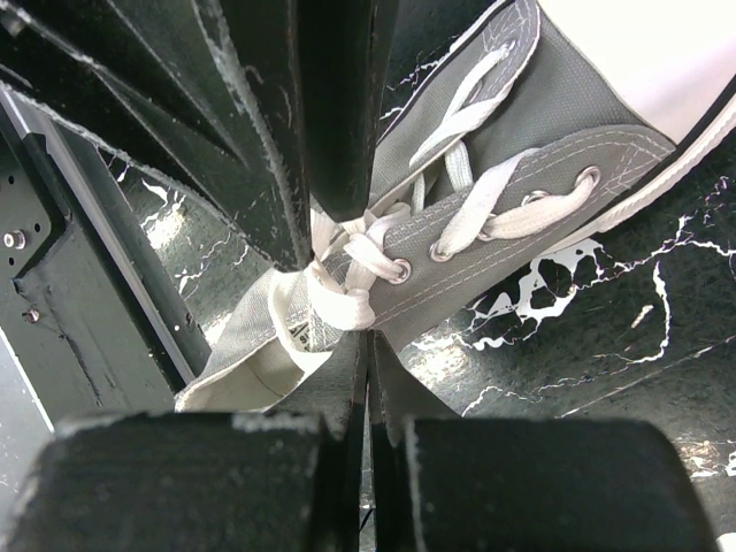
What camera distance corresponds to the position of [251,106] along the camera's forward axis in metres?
0.071

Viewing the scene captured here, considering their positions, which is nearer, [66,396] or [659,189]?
[659,189]

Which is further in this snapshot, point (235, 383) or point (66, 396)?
point (66, 396)

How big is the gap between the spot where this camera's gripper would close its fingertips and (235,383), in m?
0.077

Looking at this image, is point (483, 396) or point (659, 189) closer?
point (659, 189)

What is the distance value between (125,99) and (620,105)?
0.131m

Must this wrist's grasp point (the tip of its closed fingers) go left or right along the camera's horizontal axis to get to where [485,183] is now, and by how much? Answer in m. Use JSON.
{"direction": "right", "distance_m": 0.036}

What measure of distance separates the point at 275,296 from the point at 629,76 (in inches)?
5.50

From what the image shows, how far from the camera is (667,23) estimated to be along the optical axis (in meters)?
0.128

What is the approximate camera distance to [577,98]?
13.8 centimetres

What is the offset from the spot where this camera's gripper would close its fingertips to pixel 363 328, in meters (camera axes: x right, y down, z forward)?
(-0.001, -0.005, -0.008)

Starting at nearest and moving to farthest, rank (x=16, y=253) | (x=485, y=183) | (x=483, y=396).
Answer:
(x=485, y=183) < (x=483, y=396) < (x=16, y=253)

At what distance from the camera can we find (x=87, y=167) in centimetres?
29.4

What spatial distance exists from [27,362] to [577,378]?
0.370 metres

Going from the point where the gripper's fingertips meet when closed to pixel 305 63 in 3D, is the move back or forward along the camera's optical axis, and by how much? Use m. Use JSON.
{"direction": "back", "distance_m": 0.053}

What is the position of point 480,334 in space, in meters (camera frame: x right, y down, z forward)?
(0.048, 0.024, 0.203)

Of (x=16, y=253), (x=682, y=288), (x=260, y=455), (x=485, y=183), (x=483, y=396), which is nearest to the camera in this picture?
(x=260, y=455)

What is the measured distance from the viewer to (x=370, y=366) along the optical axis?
110 millimetres

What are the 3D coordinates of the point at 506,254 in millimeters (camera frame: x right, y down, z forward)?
(43, -8, 146)

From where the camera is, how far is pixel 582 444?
3.3cm

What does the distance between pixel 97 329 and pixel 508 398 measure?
26.5 centimetres

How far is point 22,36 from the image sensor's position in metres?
0.083

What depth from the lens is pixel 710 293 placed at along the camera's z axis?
0.549 ft

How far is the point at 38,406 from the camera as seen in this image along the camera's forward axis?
332 millimetres

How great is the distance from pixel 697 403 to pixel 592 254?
0.069 metres

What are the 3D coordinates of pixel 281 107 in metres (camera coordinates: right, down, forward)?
(-0.016, -0.030, 0.077)
